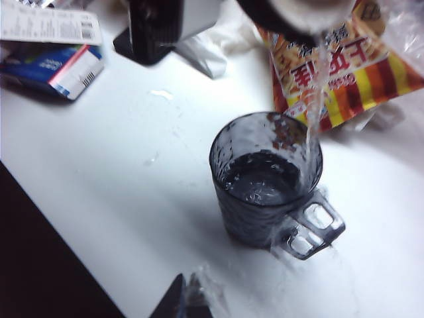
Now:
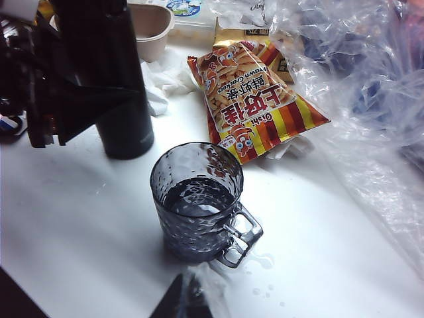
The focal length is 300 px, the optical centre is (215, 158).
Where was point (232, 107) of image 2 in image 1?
[305, 67]
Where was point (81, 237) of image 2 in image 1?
[136, 209]
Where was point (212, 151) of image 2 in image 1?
[282, 123]
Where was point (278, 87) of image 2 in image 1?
[366, 40]
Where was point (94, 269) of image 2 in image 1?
[149, 244]
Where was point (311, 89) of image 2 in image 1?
[412, 42]
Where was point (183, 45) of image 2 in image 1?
out of view
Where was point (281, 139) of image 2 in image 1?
[365, 107]
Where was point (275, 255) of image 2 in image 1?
[350, 246]
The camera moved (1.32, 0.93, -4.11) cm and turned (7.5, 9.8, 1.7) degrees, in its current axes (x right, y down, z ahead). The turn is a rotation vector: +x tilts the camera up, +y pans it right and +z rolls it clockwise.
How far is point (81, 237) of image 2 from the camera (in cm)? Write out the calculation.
In image 1: (136, 209)
Lens distortion: small
Corrected for the turn = (136, 209) rotated by (-7.5, -9.8, -1.7) degrees = (76, 259)
Shift in y = 259 − 237 = 22 px
Pixels from centre = 259 − 158 = 101 px
Depth = (focal length × move down − pixels from centre × move ahead) ÷ shift = (300 × 0.93 − 101 × (-4.11)) ÷ 22 = (279 − (-415.11)) ÷ 22 = 694.11 ÷ 22 = 31.6 cm
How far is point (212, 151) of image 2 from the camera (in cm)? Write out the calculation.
In image 1: (282, 123)
Lens distortion: small
Corrected for the turn = (282, 123) rotated by (-7.5, -9.8, -1.7) degrees = (229, 162)
Shift in x = 229 − 212 = 17 px
Pixels from centre = 229 − 215 = 14 px
Depth = (focal length × move right − pixels from centre × move ahead) ÷ shift = (300 × 1.32 − 14 × (-4.11)) ÷ 17 = (396 − (-57.54)) ÷ 17 = 453.54 ÷ 17 = 26.7 cm
